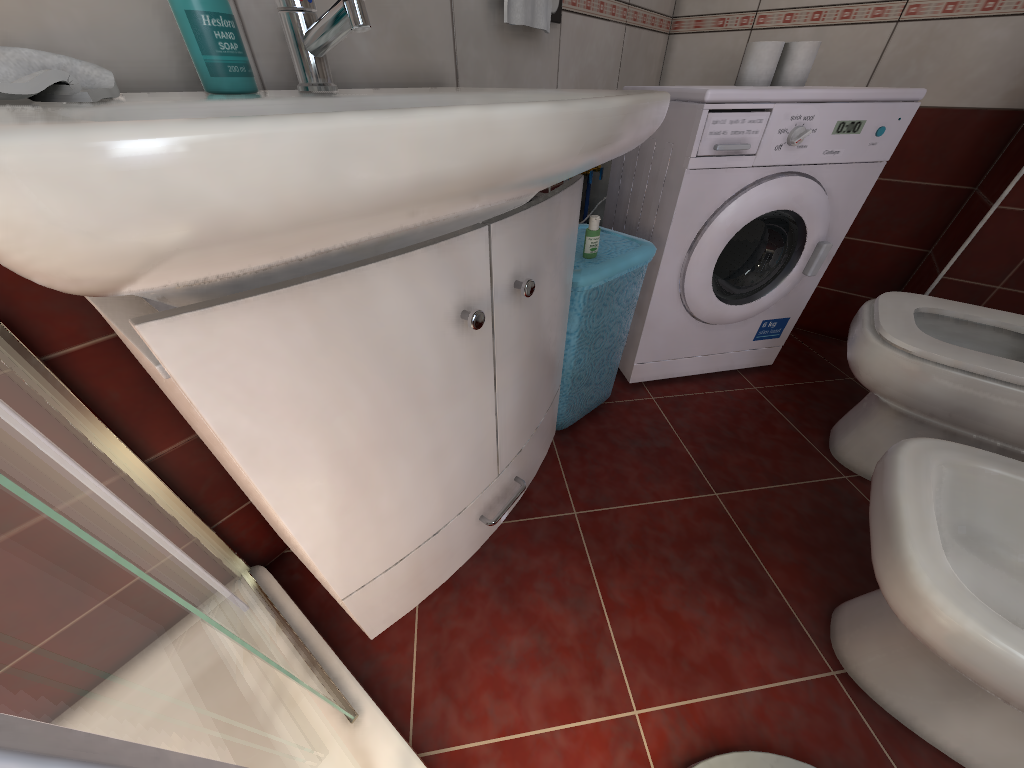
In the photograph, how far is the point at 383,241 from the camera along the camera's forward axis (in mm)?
395

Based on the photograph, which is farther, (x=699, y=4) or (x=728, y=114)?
(x=699, y=4)

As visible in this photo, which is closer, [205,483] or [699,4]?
[205,483]

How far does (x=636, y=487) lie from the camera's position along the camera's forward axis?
3.319 ft

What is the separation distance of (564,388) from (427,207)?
82.8cm

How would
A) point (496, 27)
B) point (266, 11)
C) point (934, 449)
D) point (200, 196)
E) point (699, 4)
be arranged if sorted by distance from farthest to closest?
point (699, 4) → point (496, 27) → point (934, 449) → point (266, 11) → point (200, 196)

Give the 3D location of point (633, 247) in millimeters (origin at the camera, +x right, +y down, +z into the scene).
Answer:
(317, -356, 958)

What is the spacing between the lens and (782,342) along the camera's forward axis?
1354 mm

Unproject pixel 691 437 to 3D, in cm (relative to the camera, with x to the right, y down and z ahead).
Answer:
(56.4, 16.8, 115.3)

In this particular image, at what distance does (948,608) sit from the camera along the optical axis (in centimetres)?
43.1

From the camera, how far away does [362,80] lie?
61.8 cm

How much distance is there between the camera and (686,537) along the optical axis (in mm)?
901

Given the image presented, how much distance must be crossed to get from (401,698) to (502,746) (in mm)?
195

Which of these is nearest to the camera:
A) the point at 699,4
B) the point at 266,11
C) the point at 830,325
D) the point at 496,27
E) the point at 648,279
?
the point at 266,11

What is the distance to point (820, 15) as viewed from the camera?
1175mm

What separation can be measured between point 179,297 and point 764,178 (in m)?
1.230

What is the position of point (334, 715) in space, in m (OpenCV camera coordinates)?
(-0.296, 0.552, 0.611)

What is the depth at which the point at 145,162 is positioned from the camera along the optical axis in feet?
0.460

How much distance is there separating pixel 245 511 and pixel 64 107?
0.689 meters

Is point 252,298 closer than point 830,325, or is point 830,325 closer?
point 252,298

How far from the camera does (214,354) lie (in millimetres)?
291

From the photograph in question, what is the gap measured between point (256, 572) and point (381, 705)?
381mm

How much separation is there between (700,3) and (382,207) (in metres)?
1.836
